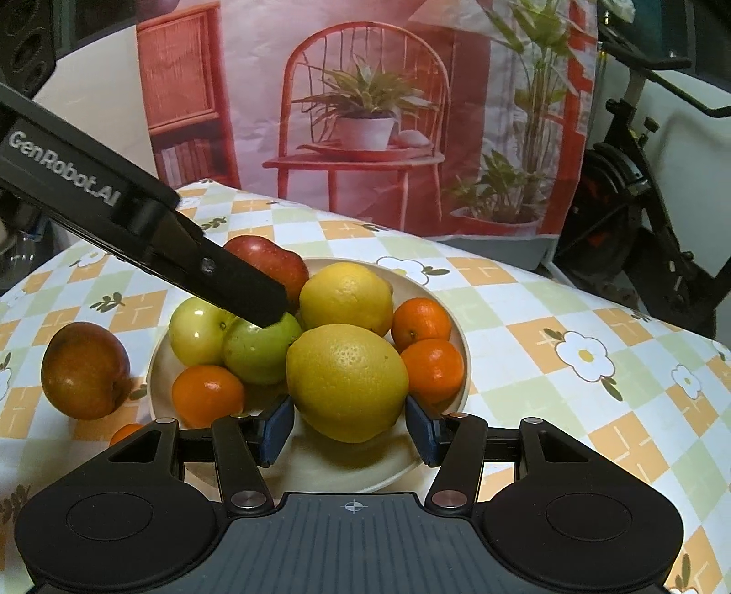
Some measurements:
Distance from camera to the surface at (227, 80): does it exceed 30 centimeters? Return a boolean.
true

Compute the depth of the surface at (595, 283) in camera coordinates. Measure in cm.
100.7 centimeters

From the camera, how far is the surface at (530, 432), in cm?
7.8 centimeters

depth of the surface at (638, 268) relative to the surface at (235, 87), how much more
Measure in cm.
18.4 centimeters

